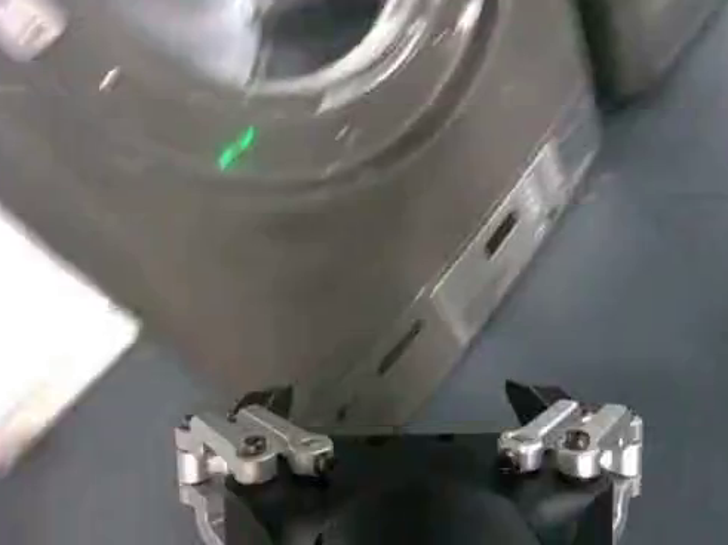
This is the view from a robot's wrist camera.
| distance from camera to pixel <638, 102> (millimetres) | 834 |
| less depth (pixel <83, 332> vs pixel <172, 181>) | pixel <172, 181> |
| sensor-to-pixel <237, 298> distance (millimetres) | 438 |
